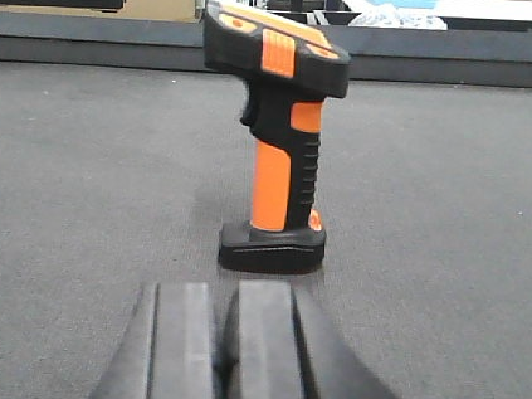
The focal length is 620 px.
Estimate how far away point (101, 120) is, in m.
0.765
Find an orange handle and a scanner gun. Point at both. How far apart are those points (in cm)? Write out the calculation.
Orange handle: pixel (272, 180), depth ≈ 42.9 cm
Scanner gun: pixel (276, 146), depth ≈ 42.0 cm
Gap across the image ≈ 2.3 cm
Depth gap = 42.9 - 42.0 = 0.9 cm
Total distance = √(gap across the image² + depth gap²) = √(2.3² + 0.9²) = 2.5 cm
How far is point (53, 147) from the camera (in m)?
0.667
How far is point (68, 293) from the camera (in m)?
0.415
